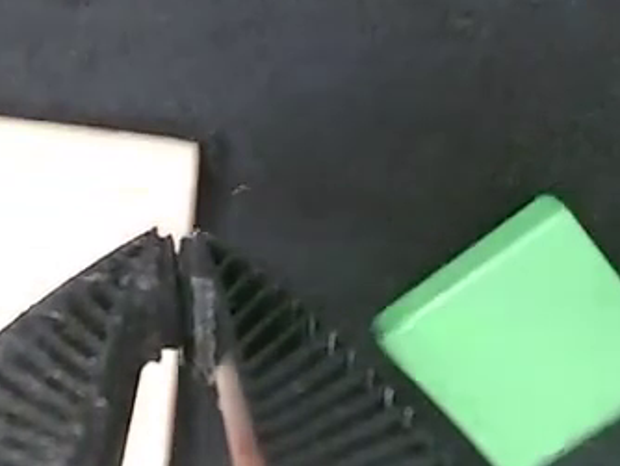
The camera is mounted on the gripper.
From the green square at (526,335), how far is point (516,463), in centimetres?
2.2
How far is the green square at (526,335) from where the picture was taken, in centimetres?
14.0
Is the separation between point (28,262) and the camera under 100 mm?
No
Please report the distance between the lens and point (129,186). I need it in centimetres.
13.5
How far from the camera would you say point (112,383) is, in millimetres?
100
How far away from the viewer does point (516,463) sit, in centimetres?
14.7
